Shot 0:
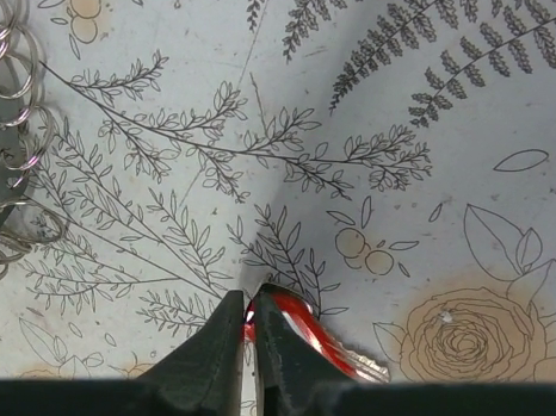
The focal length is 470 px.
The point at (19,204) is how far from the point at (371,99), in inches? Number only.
4.8
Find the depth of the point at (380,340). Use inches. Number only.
5.8
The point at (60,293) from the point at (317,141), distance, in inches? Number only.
4.5
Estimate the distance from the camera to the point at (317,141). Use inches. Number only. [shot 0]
5.3
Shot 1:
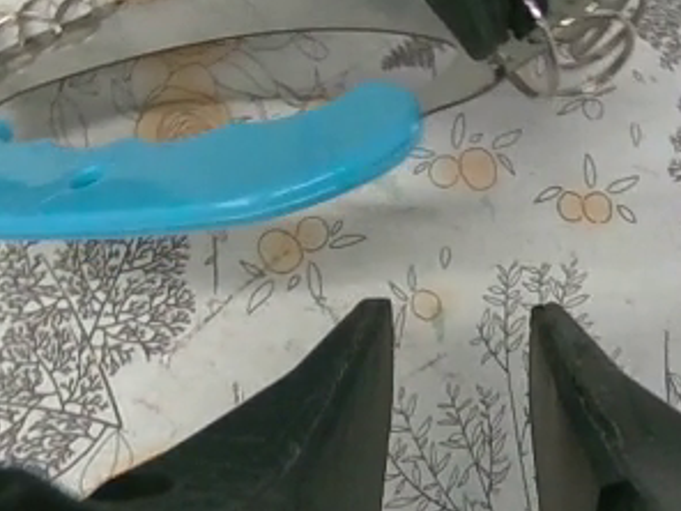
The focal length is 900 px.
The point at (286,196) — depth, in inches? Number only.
5.4
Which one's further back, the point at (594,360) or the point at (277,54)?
point at (277,54)
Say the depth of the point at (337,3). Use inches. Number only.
10.2
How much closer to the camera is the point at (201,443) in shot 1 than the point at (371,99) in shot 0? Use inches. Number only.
1.4
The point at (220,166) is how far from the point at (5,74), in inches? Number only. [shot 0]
3.0
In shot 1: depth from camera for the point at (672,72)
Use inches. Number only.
10.5
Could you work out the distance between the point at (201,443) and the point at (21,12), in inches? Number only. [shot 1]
8.0
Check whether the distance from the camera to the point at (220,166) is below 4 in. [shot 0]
no
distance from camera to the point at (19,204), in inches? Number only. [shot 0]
6.2
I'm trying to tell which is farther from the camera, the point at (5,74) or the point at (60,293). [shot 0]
point at (60,293)
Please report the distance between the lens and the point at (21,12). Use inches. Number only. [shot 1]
10.3
